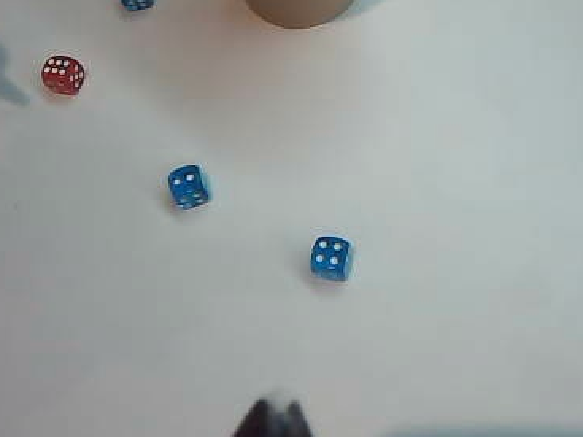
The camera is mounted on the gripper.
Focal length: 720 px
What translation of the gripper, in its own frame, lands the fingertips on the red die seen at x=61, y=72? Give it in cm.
10.7 centimeters to the left, 5.2 centimeters down and 19.1 centimeters forward.
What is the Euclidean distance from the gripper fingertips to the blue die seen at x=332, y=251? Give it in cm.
14.1 centimeters.
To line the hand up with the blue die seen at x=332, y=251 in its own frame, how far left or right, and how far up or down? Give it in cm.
0.3 centimeters to the right and 7.9 centimeters down.
